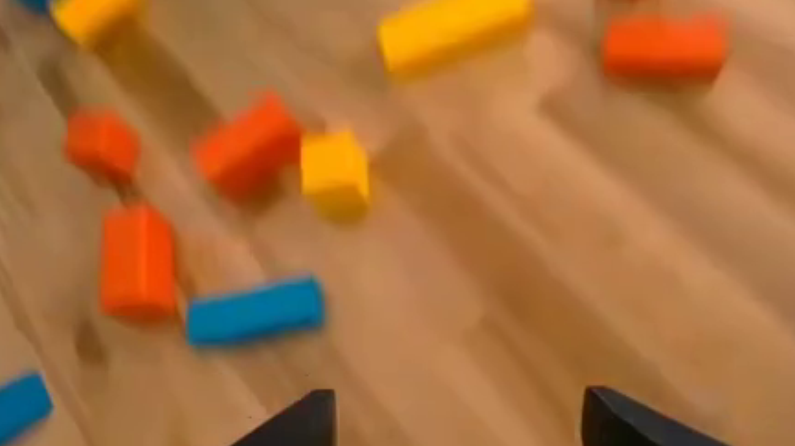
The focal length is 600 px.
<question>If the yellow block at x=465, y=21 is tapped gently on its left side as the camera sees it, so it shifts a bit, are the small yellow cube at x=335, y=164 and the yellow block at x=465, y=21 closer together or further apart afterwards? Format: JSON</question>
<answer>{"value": "further apart"}</answer>
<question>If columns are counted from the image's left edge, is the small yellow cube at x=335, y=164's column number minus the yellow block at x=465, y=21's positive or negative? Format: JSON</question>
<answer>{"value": "negative"}</answer>
